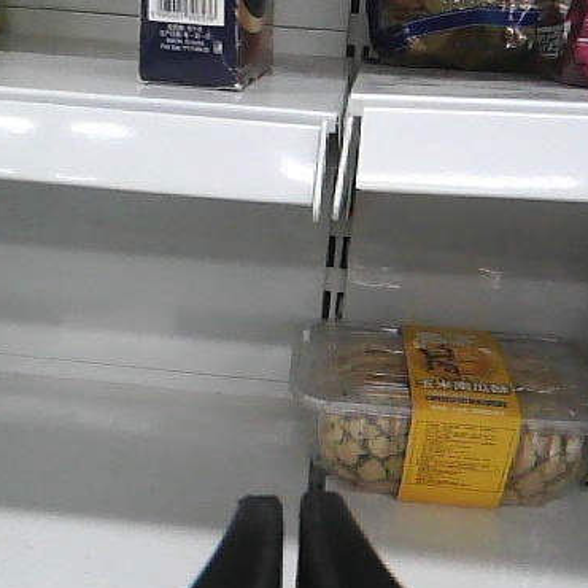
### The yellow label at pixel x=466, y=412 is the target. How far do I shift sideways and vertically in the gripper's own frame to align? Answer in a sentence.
Aligning the claw with the yellow label at pixel x=466, y=412 in the end effector's frame takes 12.5 centimeters to the right and 15.3 centimeters down.

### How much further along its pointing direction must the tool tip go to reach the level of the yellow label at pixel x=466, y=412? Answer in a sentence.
Only counting the approach direction, the yellow label at pixel x=466, y=412 is forward of the fingertip plane by 37.5 centimeters.

